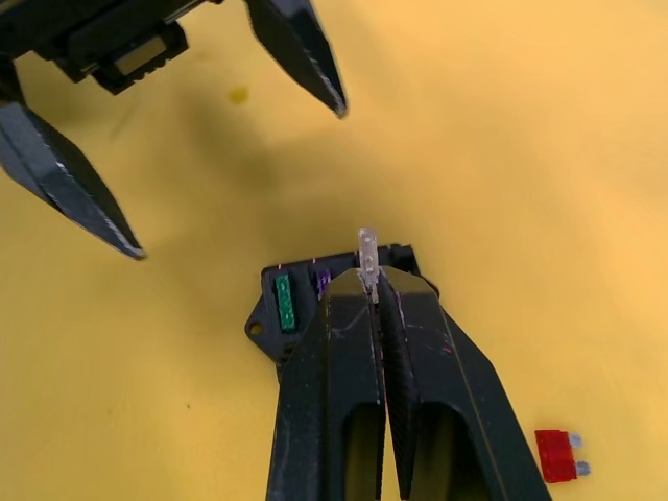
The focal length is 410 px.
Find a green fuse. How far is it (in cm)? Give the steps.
Location: (286, 312)
Edge pixels: (281, 276), (289, 331)
Apparent span = √((289 - 281)² + (331 - 276)²) = 56 px
Real span ≈ 2.3 cm
Distance = focal length · real span / apparent span = 410 · 2.3 / 56 = 16.8 cm
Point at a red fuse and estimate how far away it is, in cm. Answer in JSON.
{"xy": [557, 444], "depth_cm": 15.6}
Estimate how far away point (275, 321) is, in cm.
16.6
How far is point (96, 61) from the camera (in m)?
0.129
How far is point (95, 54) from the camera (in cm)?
12.7
